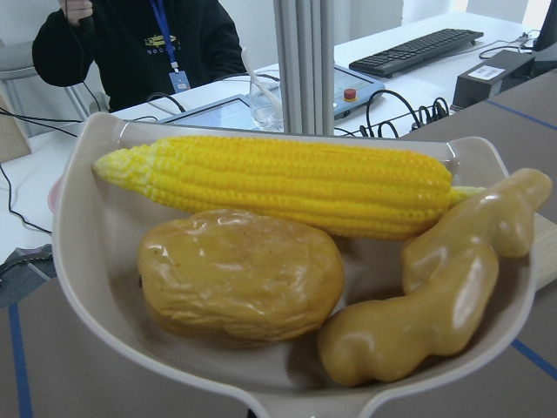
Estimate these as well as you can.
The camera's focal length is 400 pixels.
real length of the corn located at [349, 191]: 17.0 cm
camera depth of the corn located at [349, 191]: 17.6 cm
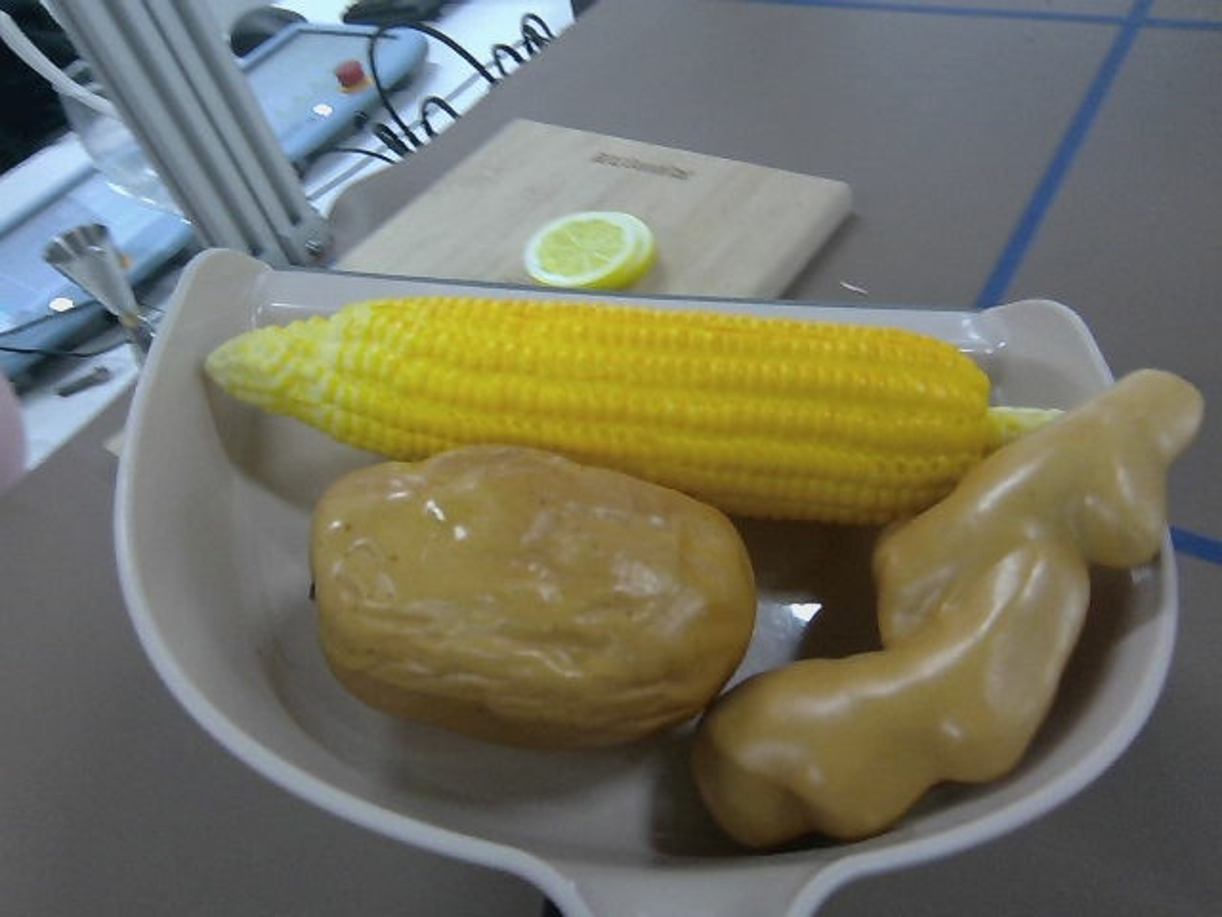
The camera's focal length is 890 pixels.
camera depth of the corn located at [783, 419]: 18.2 cm
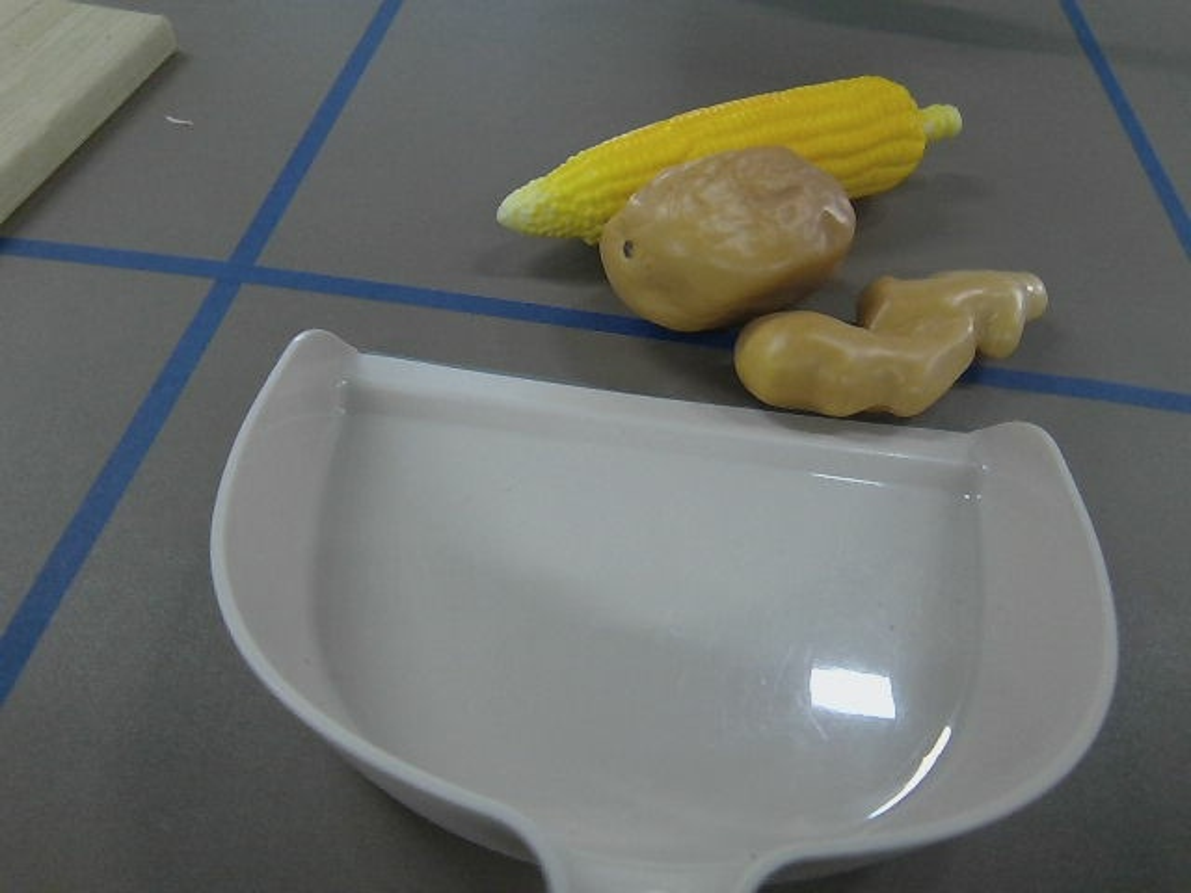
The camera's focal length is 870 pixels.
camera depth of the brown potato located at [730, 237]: 28.1 cm
